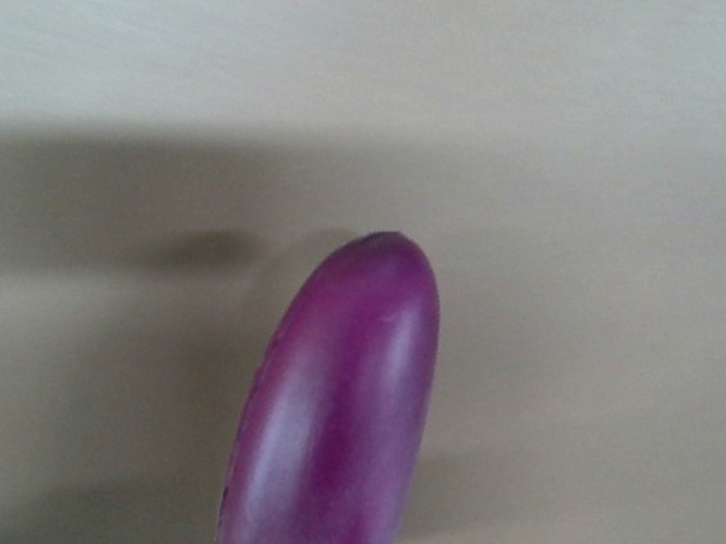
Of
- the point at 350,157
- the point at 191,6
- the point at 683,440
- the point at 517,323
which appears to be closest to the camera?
the point at 191,6

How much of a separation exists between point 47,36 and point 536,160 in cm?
12.4

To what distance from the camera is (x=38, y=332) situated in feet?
0.51

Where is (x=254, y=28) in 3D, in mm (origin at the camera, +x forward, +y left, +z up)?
(155, 25, 55)

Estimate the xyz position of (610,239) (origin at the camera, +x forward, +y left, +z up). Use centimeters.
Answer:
(20.1, -7.3, 0.9)

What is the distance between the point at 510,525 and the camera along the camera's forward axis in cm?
21.5

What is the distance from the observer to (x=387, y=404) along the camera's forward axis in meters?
0.13

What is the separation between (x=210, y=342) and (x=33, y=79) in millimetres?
72

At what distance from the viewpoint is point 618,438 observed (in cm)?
22.1

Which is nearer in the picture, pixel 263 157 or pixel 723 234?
pixel 263 157

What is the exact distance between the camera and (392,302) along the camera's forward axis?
0.420 ft

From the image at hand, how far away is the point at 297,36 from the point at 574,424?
14.3 centimetres

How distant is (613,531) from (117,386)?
177mm

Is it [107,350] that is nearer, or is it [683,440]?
[107,350]

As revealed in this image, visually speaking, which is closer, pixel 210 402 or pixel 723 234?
pixel 210 402

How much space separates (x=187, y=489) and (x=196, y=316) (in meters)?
0.05

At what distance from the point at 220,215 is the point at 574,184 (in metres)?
0.10

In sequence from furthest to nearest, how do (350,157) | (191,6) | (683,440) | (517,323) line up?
(683,440) > (517,323) > (350,157) > (191,6)

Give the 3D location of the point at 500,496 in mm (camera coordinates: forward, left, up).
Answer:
(211, -44, -73)

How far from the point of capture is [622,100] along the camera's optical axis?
0.19 m

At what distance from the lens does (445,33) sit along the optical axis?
0.17m

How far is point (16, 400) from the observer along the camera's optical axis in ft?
0.51

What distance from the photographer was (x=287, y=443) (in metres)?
0.12
